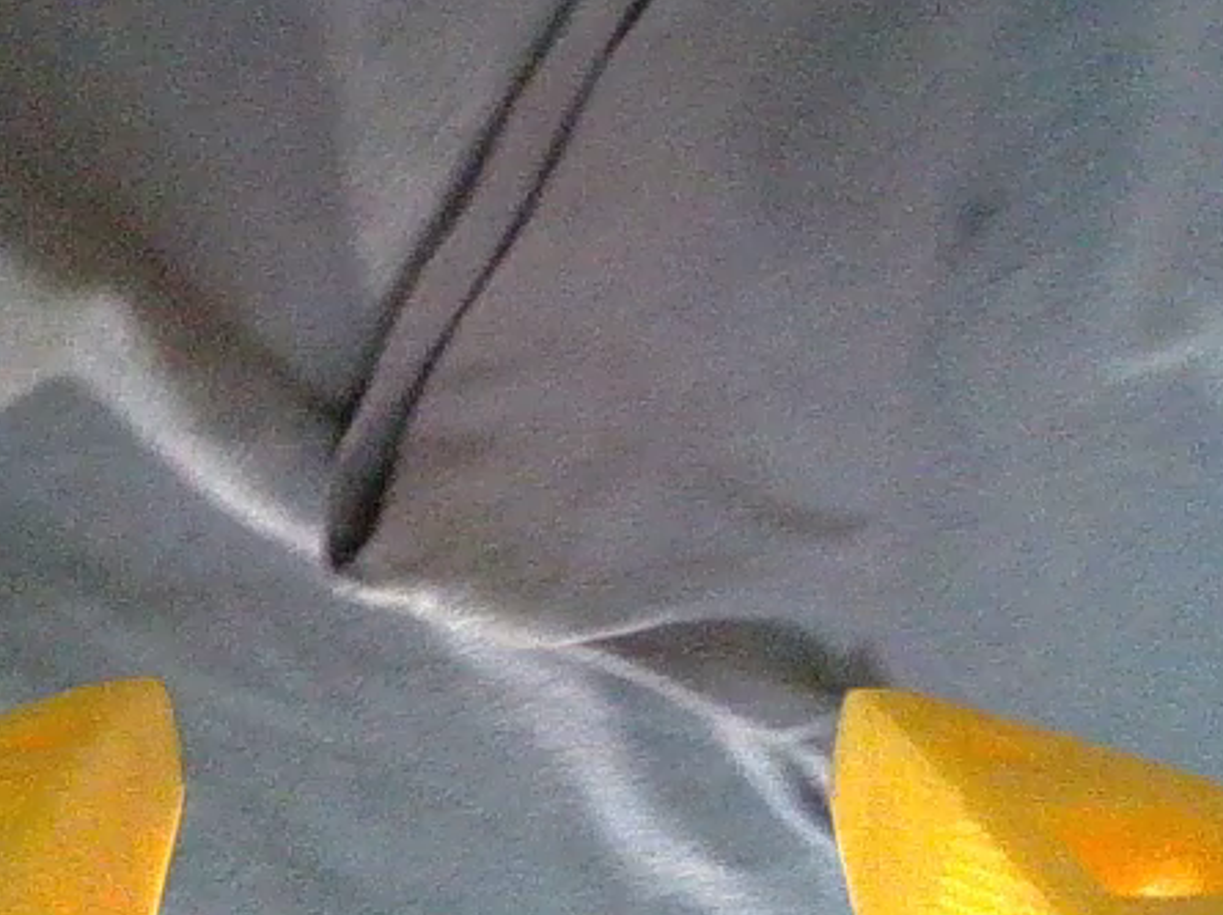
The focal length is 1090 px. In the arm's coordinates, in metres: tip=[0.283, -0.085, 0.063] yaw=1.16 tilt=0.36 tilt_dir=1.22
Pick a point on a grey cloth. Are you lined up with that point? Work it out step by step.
Grey cloth: pixel (688, 190)
Spot straight below the gripper: (357, 448)
Gap right in the image ≈ 0.045 m
Gap up in the image ≈ 0.028 m
Image right, in the arm's axes = (cos(yaw), sin(yaw)) = (cos(1.16), sin(1.16)) = (0.399, 0.917)
Image up, in the arm's axes = (-sin(yaw), cos(yaw)) = (-0.917, 0.399)
Move = gap right * image right + gap up * image up = 0.045 * (0.399, 0.917) + 0.028 * (-0.917, 0.399) = (-0.008, 0.052) m
New position = tip + move = (0.283, -0.085) + (-0.008, 0.052) = (0.275, -0.033) m
Length of the move = sqrt((-0.008)^2 + 0.052^2) = 0.053 m
Lined up (within 0.02 m)? 0.053 >= 0.02, so no
